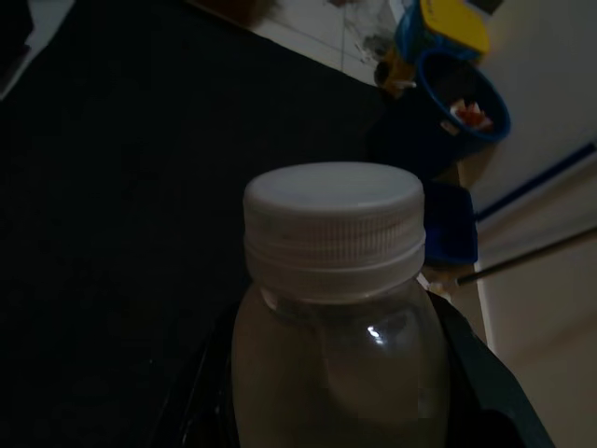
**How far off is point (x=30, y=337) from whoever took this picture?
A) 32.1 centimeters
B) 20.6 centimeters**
A

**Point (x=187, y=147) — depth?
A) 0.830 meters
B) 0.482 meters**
B

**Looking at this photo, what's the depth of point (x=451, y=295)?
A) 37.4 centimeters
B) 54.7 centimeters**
B

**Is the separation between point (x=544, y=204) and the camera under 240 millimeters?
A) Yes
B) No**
B

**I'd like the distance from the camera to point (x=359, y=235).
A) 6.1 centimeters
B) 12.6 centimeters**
A

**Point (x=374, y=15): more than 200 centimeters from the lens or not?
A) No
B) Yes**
A

